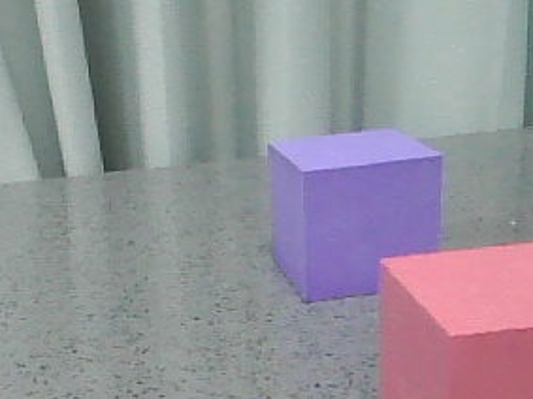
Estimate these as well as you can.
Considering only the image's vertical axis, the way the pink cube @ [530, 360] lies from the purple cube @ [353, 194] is down.
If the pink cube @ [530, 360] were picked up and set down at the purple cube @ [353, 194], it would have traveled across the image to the left.
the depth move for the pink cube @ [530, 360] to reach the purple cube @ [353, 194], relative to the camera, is farther
